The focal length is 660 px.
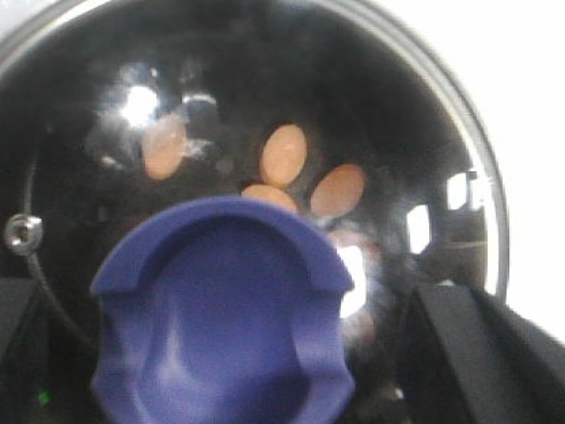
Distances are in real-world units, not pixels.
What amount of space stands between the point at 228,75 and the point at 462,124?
0.096 meters

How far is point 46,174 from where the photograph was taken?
9.93 inches

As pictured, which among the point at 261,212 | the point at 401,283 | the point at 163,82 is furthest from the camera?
the point at 401,283

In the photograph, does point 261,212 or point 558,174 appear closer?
point 261,212

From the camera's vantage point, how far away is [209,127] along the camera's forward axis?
0.252 m

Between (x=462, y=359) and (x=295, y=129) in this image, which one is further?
(x=295, y=129)

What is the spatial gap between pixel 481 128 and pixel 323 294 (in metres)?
0.080

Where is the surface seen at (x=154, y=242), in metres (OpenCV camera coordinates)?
(-0.026, 0.006, 0.134)

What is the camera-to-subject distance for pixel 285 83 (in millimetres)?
252

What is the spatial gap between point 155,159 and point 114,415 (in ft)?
0.429

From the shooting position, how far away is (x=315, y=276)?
140 mm

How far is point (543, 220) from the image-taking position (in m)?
0.297

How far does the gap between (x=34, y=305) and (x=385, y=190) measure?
0.603 ft

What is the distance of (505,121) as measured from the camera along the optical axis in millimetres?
285

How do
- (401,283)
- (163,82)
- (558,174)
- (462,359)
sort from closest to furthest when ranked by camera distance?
(462,359) → (163,82) → (401,283) → (558,174)

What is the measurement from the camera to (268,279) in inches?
5.58

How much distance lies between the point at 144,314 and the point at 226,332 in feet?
0.060

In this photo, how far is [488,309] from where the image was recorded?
0.101 m

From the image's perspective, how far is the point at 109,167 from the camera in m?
0.256

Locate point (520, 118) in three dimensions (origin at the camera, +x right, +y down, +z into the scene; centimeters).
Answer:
(9.9, -3.9, 28.6)

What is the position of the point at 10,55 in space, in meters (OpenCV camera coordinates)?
(-0.070, -0.040, 0.166)

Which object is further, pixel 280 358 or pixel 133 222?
pixel 133 222
